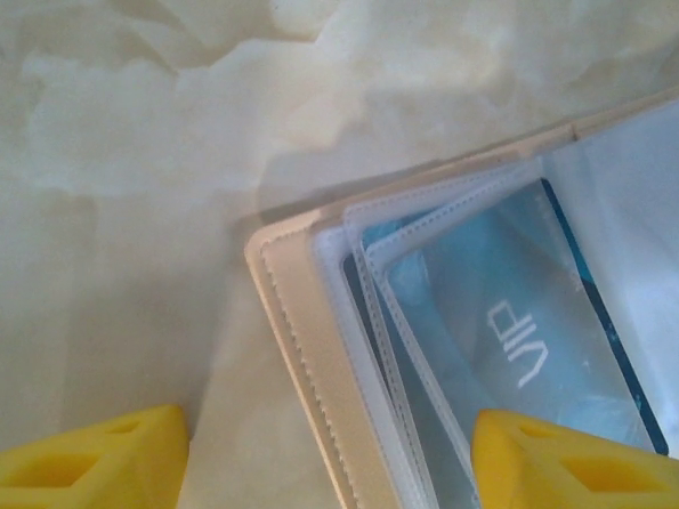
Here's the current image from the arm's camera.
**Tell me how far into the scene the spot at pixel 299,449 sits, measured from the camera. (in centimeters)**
10.2

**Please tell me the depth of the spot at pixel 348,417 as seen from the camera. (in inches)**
4.2

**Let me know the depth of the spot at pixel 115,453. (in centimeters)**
6.8

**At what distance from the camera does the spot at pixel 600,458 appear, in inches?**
2.8

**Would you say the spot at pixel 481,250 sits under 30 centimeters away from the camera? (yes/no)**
Yes.

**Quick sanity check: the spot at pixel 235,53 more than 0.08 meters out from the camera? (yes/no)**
Yes.

